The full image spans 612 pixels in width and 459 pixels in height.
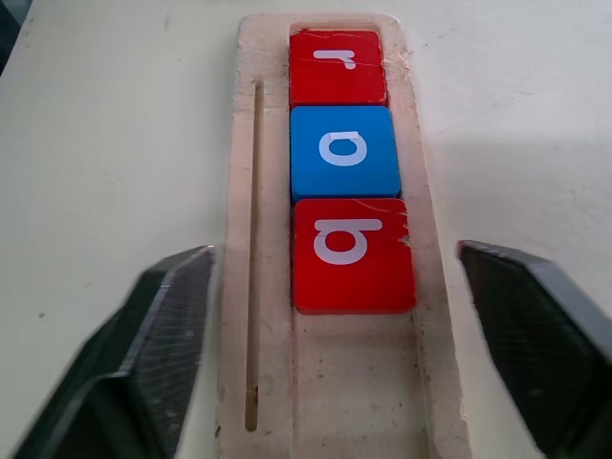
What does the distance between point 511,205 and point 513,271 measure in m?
0.050

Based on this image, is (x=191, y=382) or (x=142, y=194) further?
(x=142, y=194)

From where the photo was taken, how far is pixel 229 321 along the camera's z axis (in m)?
0.100

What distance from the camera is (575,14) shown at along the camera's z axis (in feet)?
0.481

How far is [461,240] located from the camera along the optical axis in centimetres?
10.9

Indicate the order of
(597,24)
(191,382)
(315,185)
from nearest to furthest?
(191,382), (315,185), (597,24)

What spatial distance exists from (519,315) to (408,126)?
2.72 inches

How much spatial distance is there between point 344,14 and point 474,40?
51mm

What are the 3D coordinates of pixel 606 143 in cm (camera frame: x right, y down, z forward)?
(10.2, -2.8, 12.4)

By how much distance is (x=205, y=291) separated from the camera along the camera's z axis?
0.089 m

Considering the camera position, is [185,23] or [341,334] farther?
[185,23]

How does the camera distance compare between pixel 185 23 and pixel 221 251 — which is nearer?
pixel 221 251

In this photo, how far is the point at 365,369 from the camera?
0.096 metres

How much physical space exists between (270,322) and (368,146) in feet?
0.194

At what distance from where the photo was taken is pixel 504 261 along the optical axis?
3.08 inches

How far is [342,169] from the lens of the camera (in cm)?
11.1

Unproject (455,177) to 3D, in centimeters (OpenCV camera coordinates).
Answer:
(5.0, -1.7, 12.1)

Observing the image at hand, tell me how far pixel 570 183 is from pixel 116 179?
0.147 metres

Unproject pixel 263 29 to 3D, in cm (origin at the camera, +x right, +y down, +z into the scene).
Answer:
(-1.4, -7.5, 14.1)

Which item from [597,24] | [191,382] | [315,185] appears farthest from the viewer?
[597,24]

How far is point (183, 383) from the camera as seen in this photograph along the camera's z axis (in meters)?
0.072

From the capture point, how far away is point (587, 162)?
4.80 inches

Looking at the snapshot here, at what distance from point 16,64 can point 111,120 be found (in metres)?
0.048
